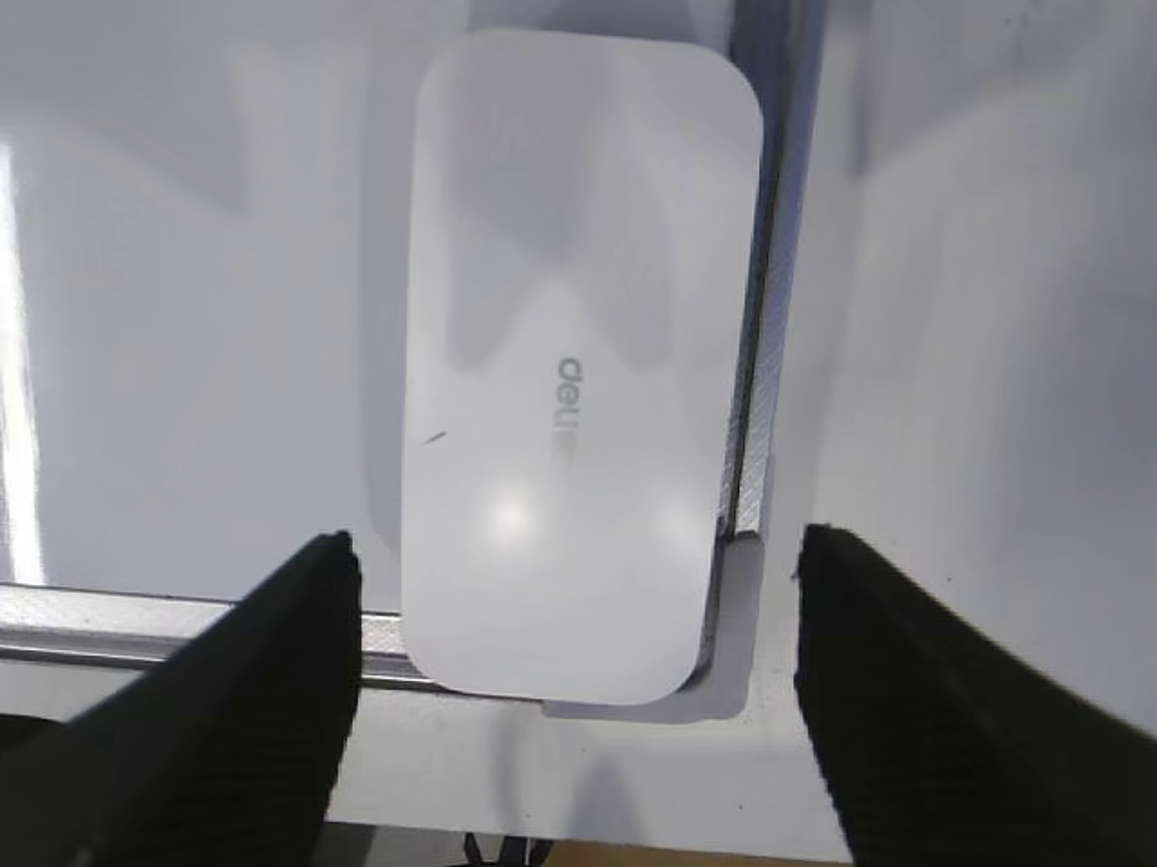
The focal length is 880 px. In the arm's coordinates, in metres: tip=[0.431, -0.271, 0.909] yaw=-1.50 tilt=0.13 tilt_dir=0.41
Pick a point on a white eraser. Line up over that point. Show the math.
White eraser: pixel (573, 360)
Going straight down, the gripper lands at: (580, 462)
Offset right in the image: about -0.002 m
Offset up in the image: about 0.020 m
Image right, in the arm's axes = (cos(yaw), sin(yaw)) = (cos(-1.50), sin(-1.50)) = (0.071, -0.997)
Image up, in the arm's axes = (-sin(yaw), cos(yaw)) = (0.997, 0.071)
Move = offset right * image right + offset up * image up = -0.002 * (0.071, -0.997) + 0.020 * (0.997, 0.071) = (0.020, 0.003) m
Goal = tip + move = (0.431, -0.271) + (0.020, 0.003) = (0.451, -0.268) m
Length of the move = sqrt(0.020^2 + 0.003^2) = 0.02022 m
Lined up to begin with (within 0.02 m)? 0.02022 >= 0.02, so no
